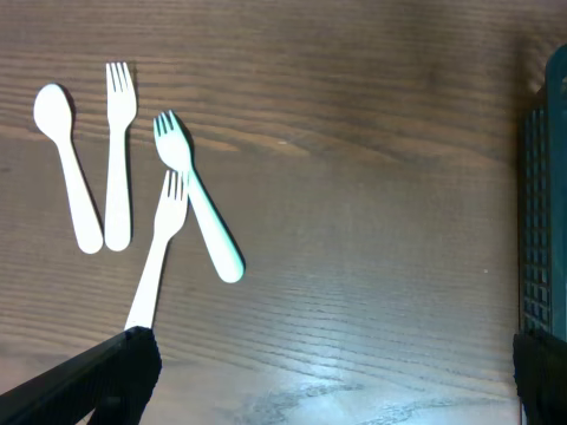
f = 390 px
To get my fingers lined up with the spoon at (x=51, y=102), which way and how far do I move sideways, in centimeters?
left by 25.5
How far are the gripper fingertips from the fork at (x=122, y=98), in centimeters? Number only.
33.7
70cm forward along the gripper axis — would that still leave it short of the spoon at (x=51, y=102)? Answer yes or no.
no
